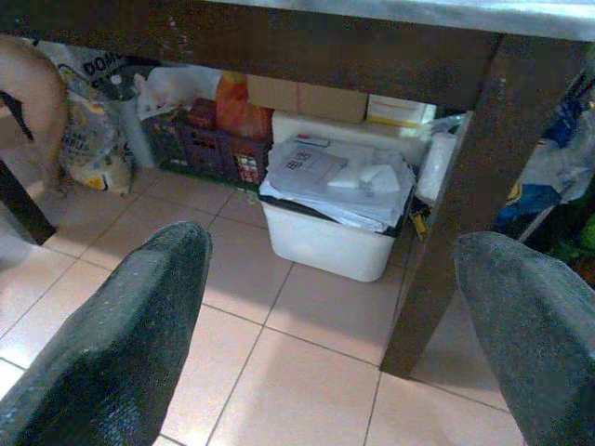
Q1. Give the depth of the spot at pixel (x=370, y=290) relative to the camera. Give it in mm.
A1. 926

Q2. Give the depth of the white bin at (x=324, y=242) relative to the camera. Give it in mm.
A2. 873

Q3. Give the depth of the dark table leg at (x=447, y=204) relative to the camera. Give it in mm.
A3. 428

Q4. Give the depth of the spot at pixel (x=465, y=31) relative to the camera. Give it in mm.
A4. 301

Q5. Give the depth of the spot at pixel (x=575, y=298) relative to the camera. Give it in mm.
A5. 66

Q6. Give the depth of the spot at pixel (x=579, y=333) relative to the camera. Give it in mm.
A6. 61

